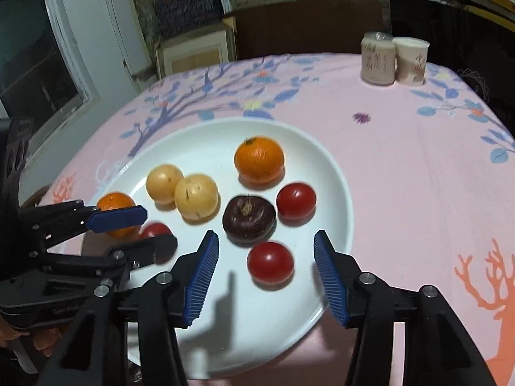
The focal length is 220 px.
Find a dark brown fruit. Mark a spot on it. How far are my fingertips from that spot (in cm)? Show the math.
Where the fingertips would meet: pixel (269, 240), depth ≈ 12.9 cm
Dark brown fruit: pixel (248, 216), depth ≈ 16.7 cm
Ahead = object depth - fingertip depth = 16.7 - 12.9 = 3.8 cm
Right of the fingertips ≈ -1.5 cm
Down from the fingertips ≈ -0.9 cm
Straight-line distance = √(ahead² + right² + down²) = √(3.8² + (-1.5)² + (-0.9)²) = 4.2 cm
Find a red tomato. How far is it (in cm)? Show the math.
Location: (270, 261)
Edges: (246, 263), (293, 263)
Span in pixels = 293 - 246 = 47 px
Physical span ≈ 3.0 cm
Depth = focal length × physical span / span in pixels = 220 × 3.0 / 47 = 14.0 cm
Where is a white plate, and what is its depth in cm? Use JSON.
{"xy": [244, 325], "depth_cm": 12.6}
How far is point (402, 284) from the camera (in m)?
0.13
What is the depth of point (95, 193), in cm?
27.0
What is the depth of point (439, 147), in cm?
21.0
